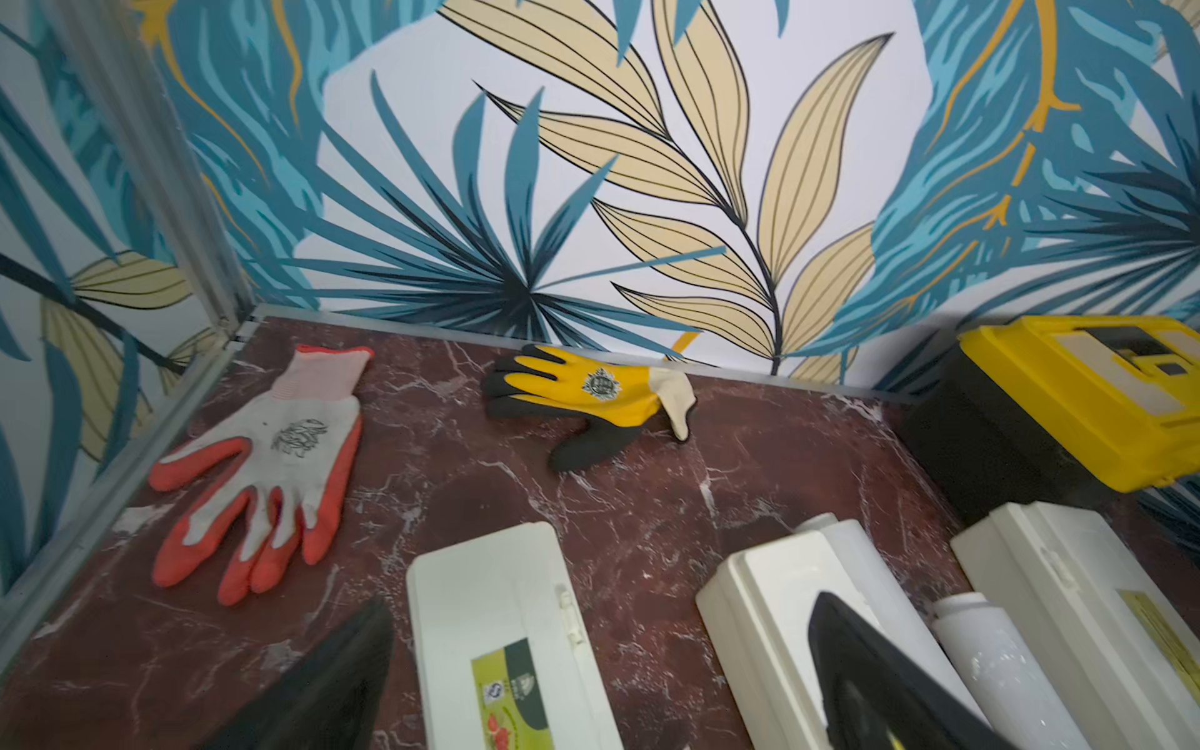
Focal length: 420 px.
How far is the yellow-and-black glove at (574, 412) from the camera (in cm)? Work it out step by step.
True size ~ 21.6 cm
Edges: (485, 396), (688, 434)
Apparent size = sqrt((688 - 485)**2 + (434 - 396)**2) = 207 px
Distance = focal length * true size / apparent size = 420 * 21.6 / 207 = 43.8 cm
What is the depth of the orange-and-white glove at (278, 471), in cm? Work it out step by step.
True size ~ 12.8 cm
Edges: (180, 448), (345, 488)
Apparent size = sqrt((345 - 180)**2 + (488 - 448)**2) = 170 px
Distance = focal length * true size / apparent size = 420 * 12.8 / 170 = 31.6 cm
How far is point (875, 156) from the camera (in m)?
0.407
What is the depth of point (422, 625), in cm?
22.0
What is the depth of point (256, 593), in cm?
28.8
